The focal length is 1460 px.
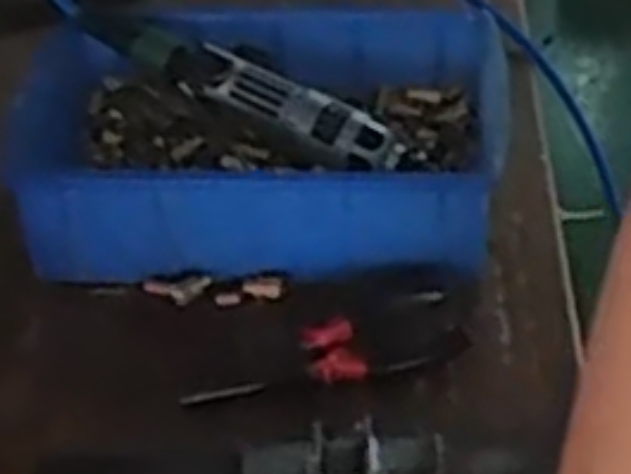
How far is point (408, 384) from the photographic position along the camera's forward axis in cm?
79.8

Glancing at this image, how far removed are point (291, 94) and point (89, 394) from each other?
231 millimetres

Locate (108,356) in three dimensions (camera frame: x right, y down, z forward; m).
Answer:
(-0.115, 0.066, 0.819)

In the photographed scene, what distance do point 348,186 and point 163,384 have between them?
15.5cm

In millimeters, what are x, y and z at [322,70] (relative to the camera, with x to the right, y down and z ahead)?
(5, -111, 979)

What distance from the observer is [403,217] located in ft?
2.754

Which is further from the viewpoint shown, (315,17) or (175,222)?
(315,17)

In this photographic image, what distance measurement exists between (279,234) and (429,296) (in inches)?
3.73

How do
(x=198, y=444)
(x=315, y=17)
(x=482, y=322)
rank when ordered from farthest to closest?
(x=315, y=17), (x=482, y=322), (x=198, y=444)

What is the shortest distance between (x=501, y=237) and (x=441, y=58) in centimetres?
15.6

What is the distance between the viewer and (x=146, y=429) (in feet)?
2.522

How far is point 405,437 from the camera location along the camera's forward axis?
748 mm

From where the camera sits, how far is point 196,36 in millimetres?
942

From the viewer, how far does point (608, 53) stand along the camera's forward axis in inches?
104.24

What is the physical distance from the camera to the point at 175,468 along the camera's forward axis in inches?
29.16

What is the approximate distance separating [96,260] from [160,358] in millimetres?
77

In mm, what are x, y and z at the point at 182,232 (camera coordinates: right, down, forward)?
(-77, -3, 850)

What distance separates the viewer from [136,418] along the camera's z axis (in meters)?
0.775

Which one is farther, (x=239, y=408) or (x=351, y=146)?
(x=351, y=146)

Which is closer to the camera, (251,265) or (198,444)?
(198,444)

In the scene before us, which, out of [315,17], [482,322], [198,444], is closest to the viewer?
[198,444]

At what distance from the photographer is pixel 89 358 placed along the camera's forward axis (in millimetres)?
816
